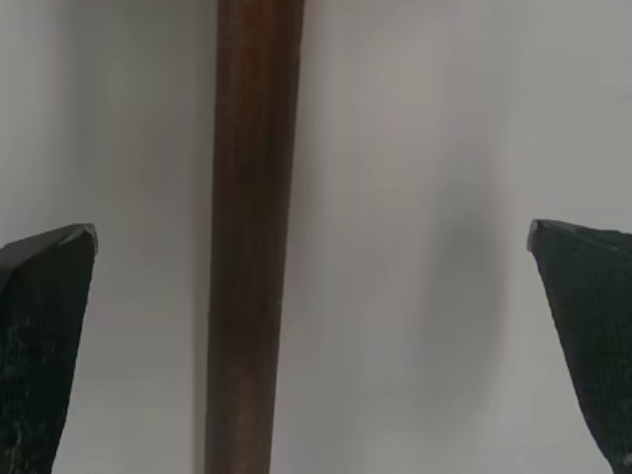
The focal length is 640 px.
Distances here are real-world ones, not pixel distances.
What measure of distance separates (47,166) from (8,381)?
0.074m

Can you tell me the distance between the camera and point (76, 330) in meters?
0.097

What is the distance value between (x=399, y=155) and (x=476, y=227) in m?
0.023

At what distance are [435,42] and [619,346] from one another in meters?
0.069

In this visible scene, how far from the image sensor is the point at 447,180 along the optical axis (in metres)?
0.135

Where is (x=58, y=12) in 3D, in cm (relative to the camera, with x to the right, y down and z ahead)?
(-5.2, -4.5, 12.1)

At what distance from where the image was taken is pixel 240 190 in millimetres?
87

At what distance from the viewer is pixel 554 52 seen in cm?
12.8

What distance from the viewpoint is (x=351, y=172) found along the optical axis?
134mm

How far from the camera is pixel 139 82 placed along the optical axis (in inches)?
4.96

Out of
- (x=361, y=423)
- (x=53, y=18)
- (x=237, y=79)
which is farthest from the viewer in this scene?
(x=361, y=423)

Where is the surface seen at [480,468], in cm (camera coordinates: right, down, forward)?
(3.6, 5.2, 14.9)

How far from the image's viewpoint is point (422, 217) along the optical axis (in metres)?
0.137

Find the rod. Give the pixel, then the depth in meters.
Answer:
(254, 200), 0.088 meters

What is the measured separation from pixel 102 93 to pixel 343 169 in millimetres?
53

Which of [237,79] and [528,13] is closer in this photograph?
[237,79]

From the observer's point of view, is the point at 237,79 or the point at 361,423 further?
the point at 361,423

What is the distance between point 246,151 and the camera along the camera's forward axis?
0.085 meters
